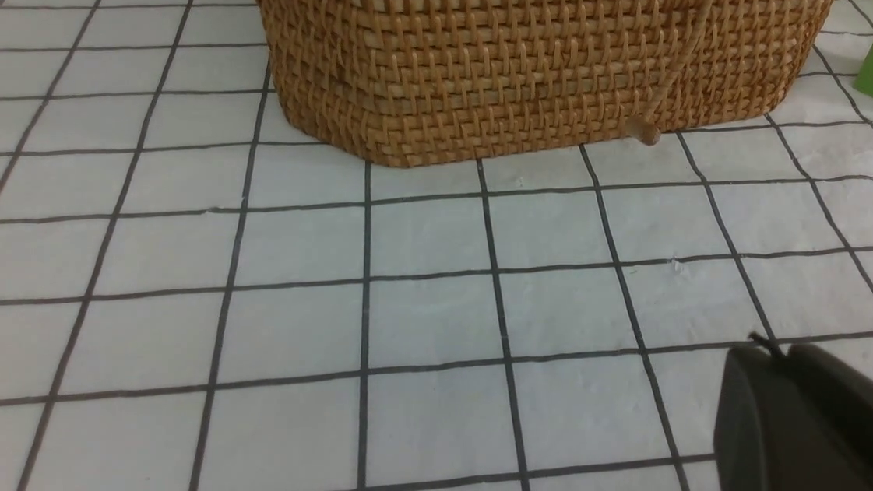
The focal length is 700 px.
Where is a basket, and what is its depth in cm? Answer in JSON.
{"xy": [545, 33], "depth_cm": 27.1}
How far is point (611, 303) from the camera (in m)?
0.258
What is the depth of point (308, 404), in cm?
22.3
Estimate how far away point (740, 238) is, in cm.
28.5
